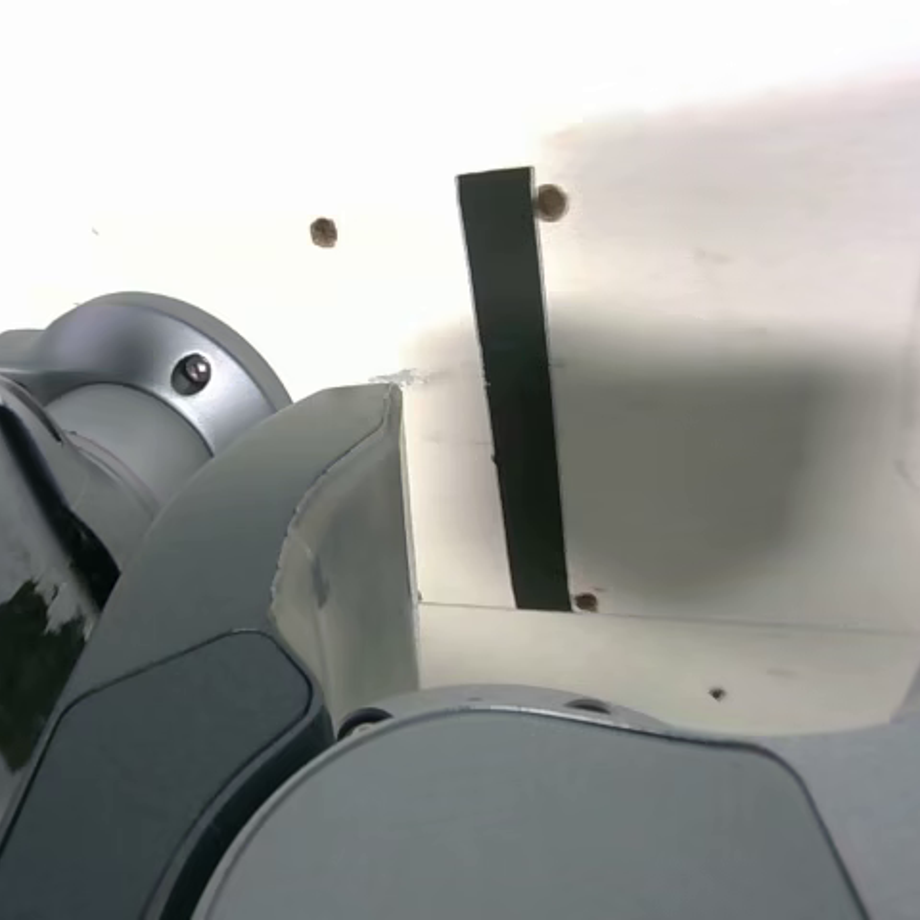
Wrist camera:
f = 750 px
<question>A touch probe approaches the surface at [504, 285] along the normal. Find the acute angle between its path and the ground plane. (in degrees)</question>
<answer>90</answer>
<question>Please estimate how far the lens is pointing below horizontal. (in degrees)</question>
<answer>56</answer>
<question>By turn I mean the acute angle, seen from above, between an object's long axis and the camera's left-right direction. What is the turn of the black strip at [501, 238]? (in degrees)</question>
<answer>82</answer>
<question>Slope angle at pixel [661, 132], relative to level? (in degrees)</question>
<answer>0</answer>
